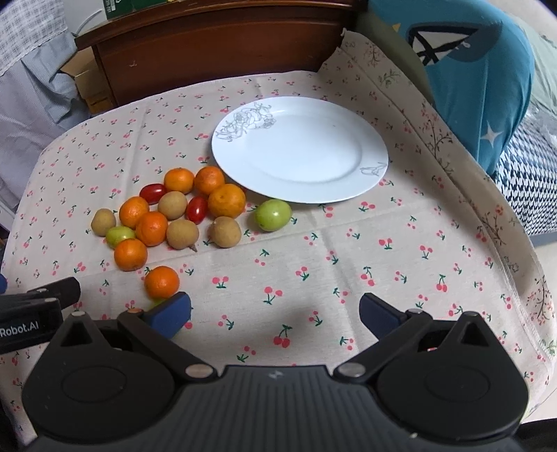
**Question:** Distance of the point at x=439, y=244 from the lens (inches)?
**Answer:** 9

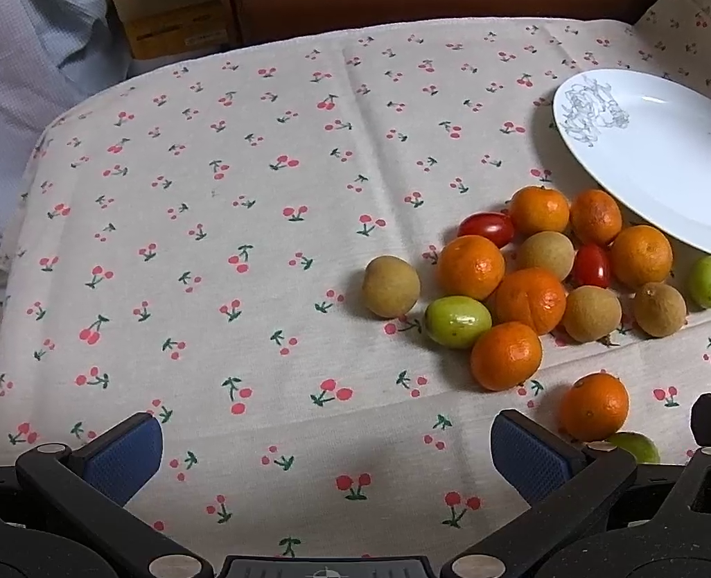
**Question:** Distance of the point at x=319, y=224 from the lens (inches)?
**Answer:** 11

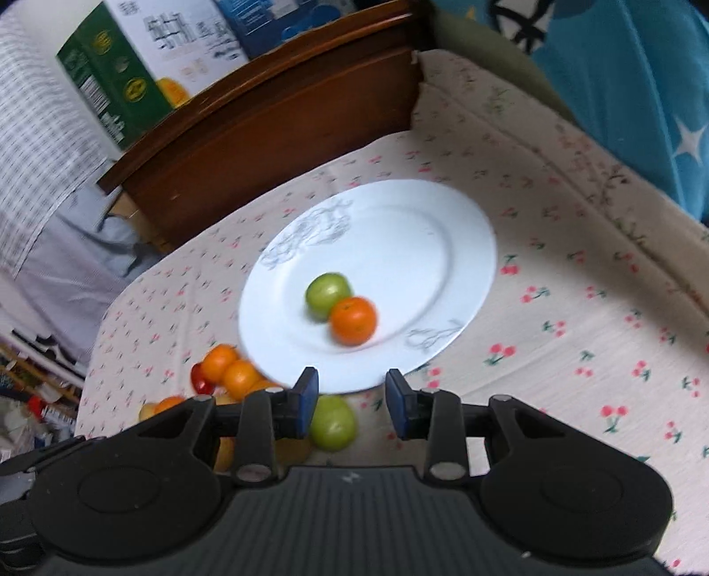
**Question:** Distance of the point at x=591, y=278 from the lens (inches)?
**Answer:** 7

